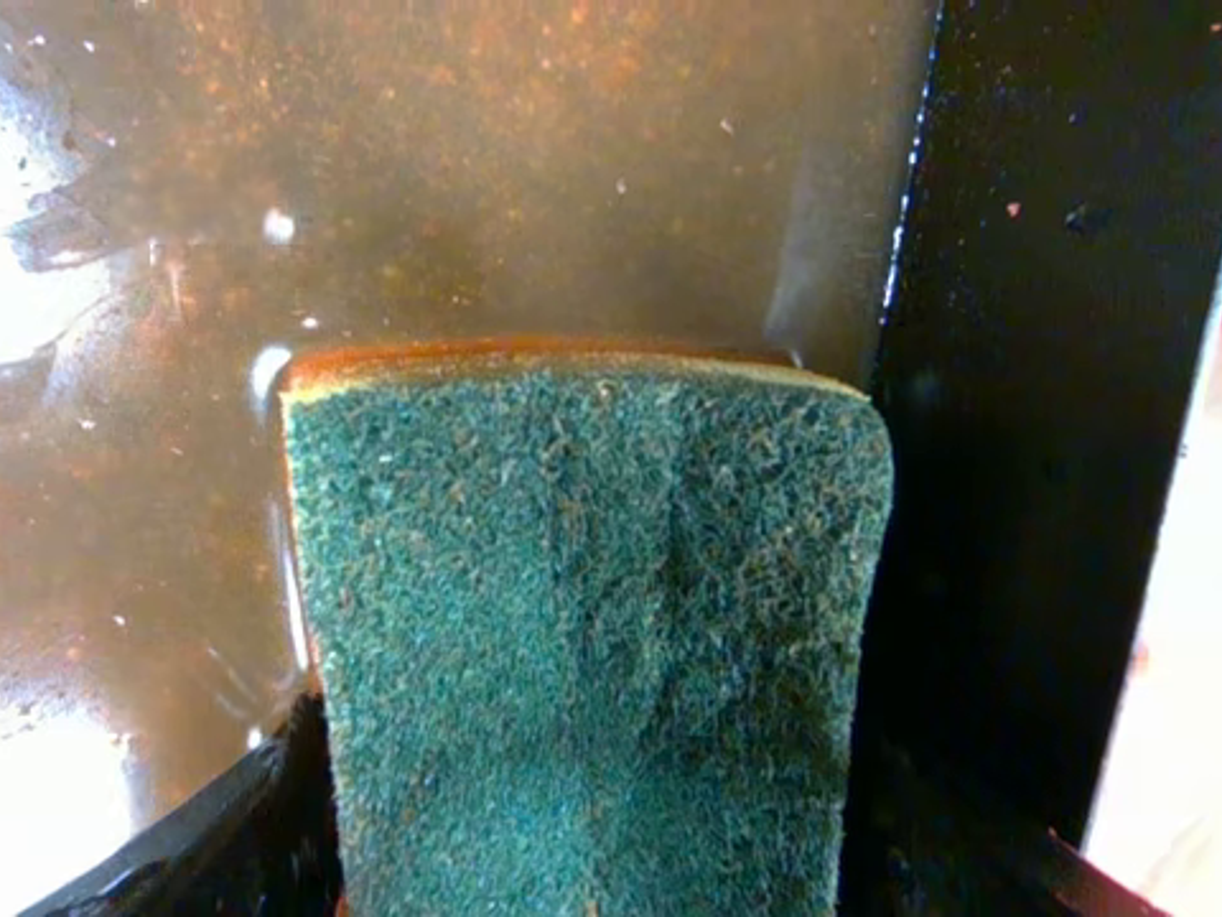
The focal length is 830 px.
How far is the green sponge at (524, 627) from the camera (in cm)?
7.6
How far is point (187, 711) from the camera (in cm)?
9.1
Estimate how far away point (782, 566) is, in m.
0.076
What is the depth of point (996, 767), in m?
0.086
